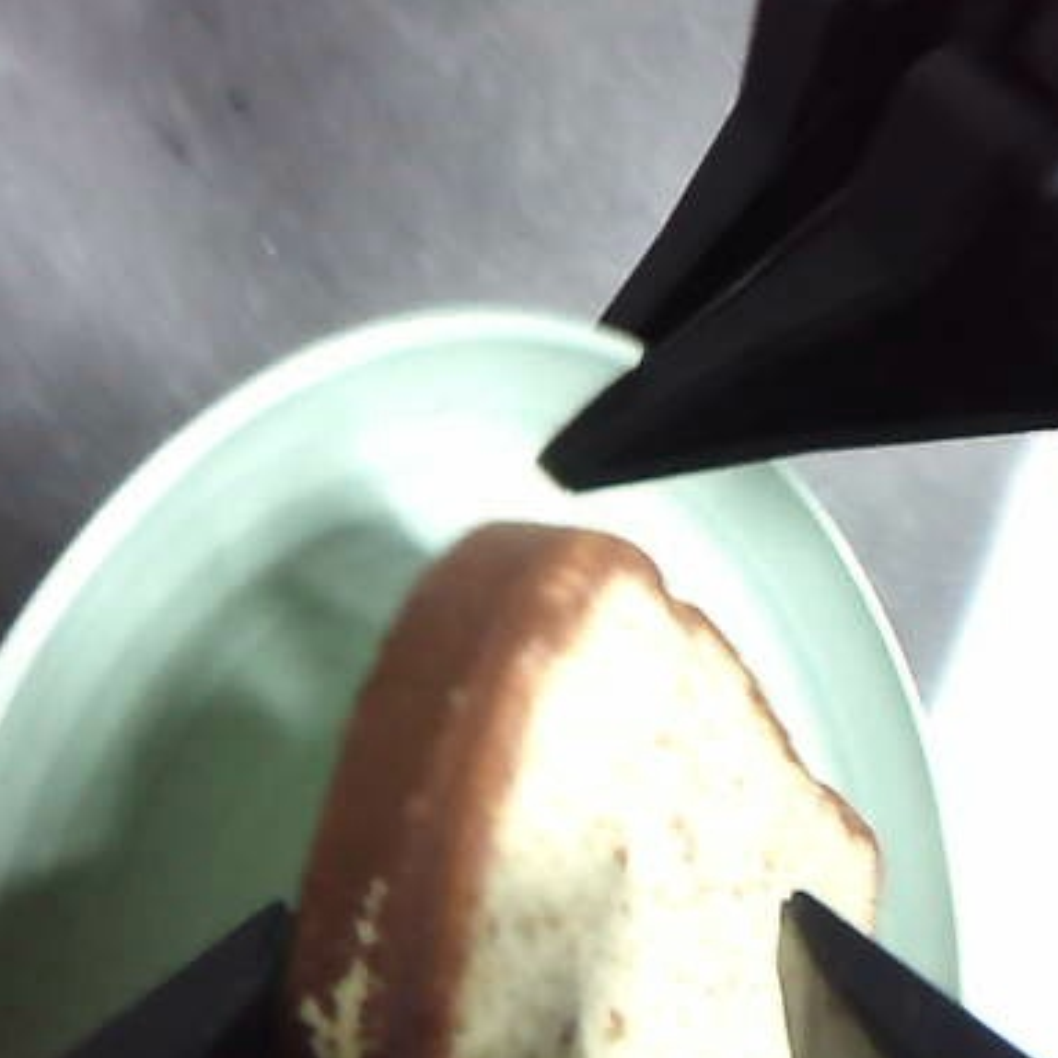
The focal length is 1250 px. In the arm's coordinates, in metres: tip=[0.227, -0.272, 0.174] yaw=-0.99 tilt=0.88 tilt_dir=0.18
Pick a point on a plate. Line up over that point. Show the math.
Plate: at (125, 794)
Spot straight below the gripper: (552, 932)
Offset right in the image ≈ -0.038 m
Offset up in the image ≈ 0.019 m
Image right, in the arm's axes = (cos(yaw), sin(yaw)) = (cos(-0.99), sin(-0.99)) = (0.549, -0.836)
Image up, in the arm's axes = (-sin(yaw), cos(yaw)) = (0.836, 0.549)
Move = offset right * image right + offset up * image up = -0.038 * (0.549, -0.836) + 0.019 * (0.836, 0.549) = (-0.005, 0.042) m
Goal = tip + move = (0.227, -0.272) + (-0.005, 0.042) = (0.222, -0.230) m
Distance to move = sqrt((-0.005)^2 + 0.042^2) = 0.042 m
Already lined up (within 0.02 m)? 0.042 >= 0.02, so no
